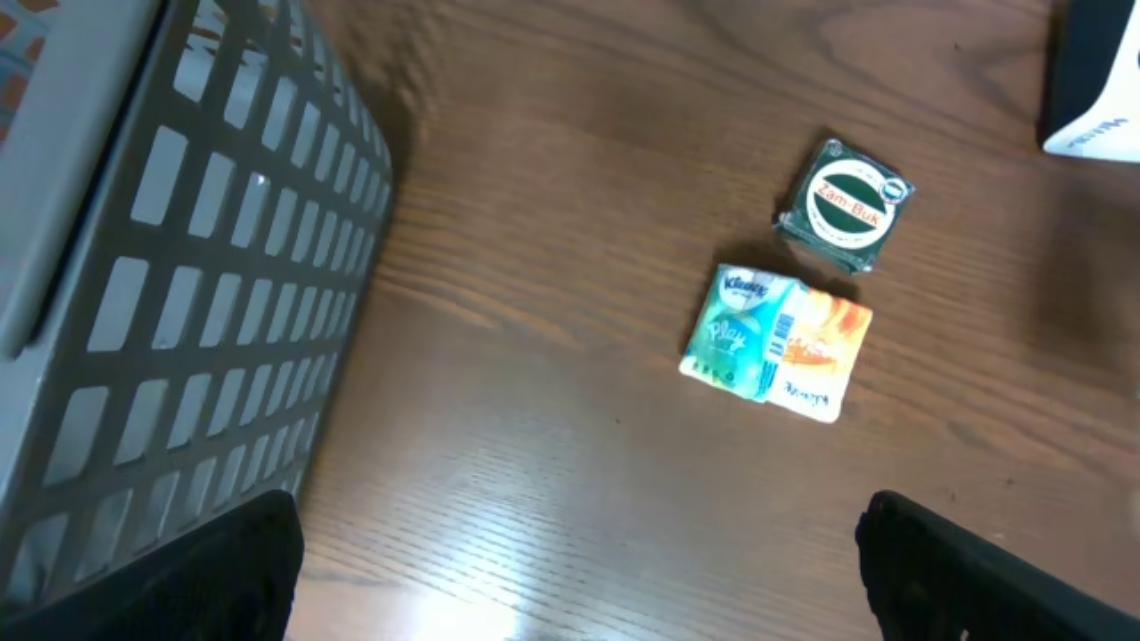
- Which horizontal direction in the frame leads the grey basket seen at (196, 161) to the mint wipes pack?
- Right.
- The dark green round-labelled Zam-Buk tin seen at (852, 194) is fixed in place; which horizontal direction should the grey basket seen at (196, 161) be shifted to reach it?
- Right.
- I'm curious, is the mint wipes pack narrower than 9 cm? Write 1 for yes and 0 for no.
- 1
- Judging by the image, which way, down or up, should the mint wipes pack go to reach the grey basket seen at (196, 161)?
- Up.
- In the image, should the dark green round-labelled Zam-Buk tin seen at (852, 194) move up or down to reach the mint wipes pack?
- Down.
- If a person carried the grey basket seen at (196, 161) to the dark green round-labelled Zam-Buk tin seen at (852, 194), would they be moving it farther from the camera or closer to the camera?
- Farther.
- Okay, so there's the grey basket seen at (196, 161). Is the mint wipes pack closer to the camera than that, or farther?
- Farther.
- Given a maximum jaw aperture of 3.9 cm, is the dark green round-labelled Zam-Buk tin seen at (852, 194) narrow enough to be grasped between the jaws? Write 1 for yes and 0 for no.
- 0
